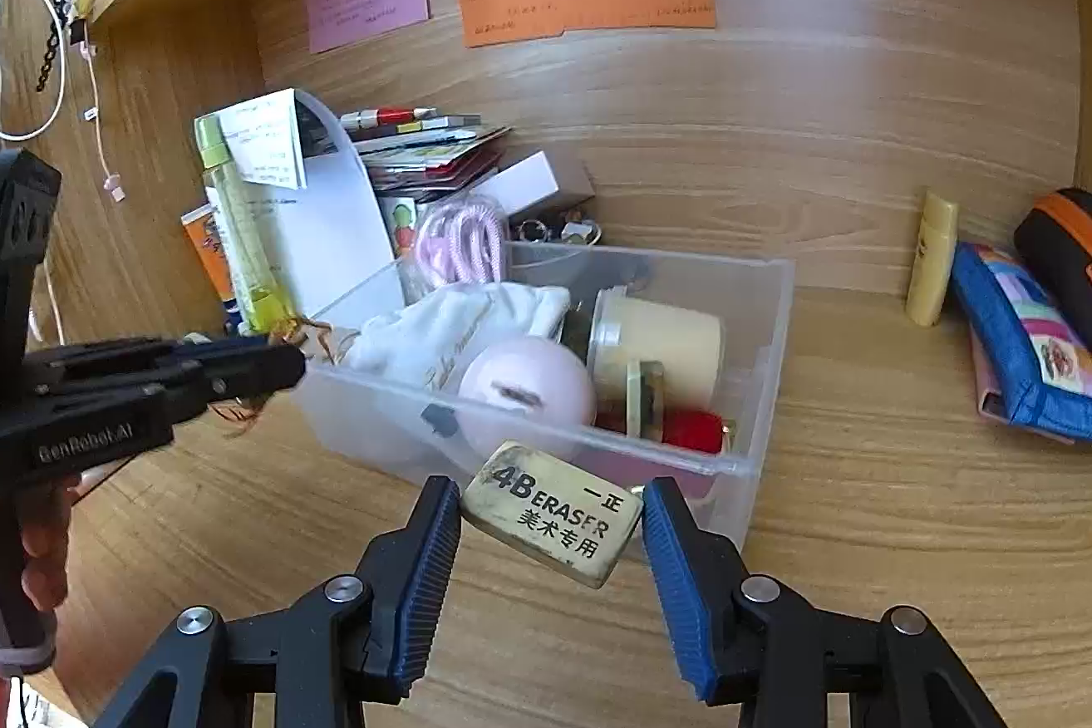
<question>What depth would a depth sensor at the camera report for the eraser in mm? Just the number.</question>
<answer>117</answer>
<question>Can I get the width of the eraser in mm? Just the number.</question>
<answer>24</answer>
